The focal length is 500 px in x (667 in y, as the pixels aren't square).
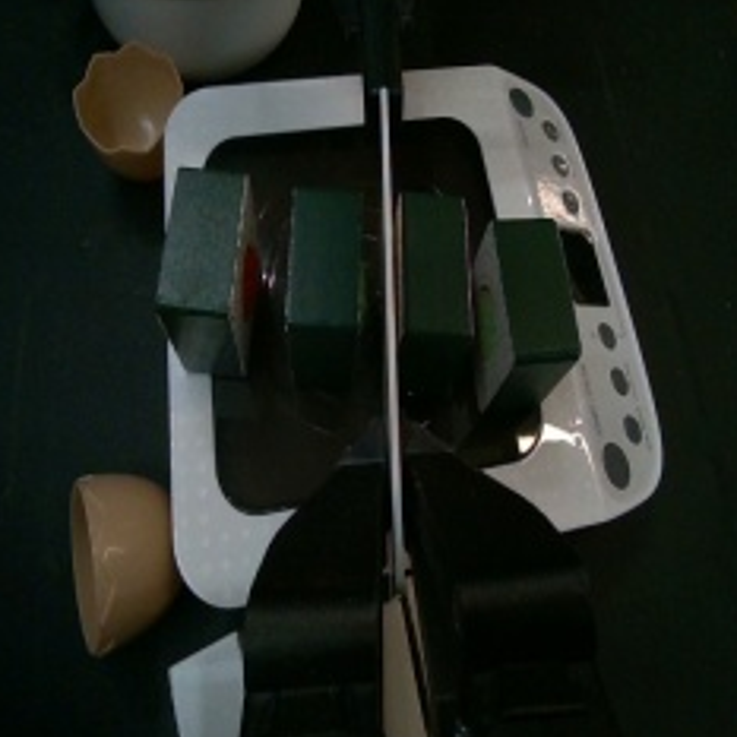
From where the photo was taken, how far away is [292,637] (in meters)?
0.070

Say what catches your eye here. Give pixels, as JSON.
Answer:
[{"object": "white kitchen scale", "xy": [574, 188]}, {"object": "dark green sushi roll", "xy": [321, 283]}, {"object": "blade", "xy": [384, 156]}]

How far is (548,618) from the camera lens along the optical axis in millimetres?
71

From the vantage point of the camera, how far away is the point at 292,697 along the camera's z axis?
7.0cm

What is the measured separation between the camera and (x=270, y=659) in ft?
0.230
